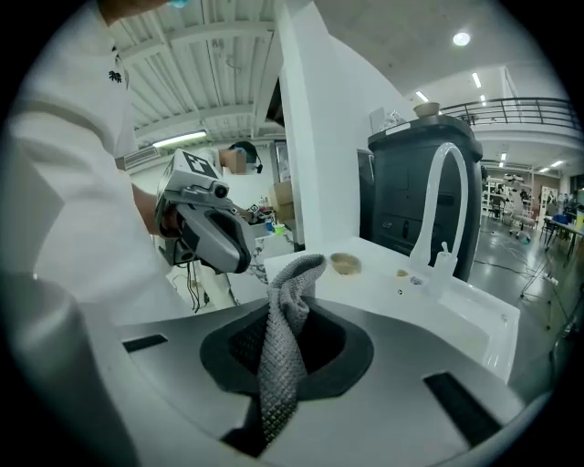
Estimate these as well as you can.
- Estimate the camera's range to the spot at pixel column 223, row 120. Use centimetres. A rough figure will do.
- 239 centimetres
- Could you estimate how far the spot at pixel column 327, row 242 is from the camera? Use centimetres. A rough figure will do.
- 66 centimetres
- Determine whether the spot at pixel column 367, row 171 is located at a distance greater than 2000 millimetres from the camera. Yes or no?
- No
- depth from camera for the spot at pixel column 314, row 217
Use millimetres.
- 669 millimetres
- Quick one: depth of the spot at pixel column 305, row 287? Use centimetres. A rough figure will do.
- 10 centimetres
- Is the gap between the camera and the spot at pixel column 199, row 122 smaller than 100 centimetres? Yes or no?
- No
